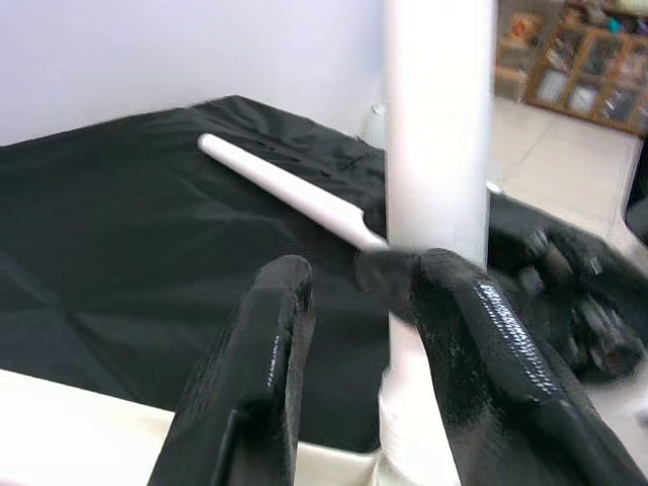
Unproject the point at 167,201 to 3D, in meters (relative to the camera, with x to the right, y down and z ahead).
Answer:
(-0.167, -0.043, 0.431)

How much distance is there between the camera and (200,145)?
20.67 inches

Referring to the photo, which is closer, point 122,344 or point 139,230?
point 122,344

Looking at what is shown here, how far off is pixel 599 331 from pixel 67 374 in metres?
0.287

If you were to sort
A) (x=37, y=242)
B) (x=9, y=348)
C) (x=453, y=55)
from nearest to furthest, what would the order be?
1. (x=453, y=55)
2. (x=9, y=348)
3. (x=37, y=242)

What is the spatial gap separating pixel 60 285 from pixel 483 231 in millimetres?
320

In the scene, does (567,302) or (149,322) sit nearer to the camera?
(567,302)

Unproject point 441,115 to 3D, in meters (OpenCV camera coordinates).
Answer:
(0.035, -0.038, 0.122)

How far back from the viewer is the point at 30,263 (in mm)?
337

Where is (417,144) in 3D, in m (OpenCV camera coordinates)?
(0.028, -0.030, 0.125)

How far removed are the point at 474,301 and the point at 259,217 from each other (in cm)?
37.4

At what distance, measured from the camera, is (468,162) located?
12.4 centimetres

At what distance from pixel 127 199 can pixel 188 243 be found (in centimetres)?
10.6

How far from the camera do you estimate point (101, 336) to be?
283 mm

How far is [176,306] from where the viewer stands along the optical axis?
312 mm

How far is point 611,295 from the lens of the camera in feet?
0.432

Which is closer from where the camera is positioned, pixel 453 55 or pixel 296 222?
pixel 453 55

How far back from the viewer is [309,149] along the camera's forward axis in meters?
0.586

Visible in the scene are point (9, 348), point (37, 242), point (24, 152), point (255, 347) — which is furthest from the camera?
point (24, 152)

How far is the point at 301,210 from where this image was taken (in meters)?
0.438

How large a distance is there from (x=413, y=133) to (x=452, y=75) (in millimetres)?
19

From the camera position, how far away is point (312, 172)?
52.9cm

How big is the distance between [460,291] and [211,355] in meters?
0.043
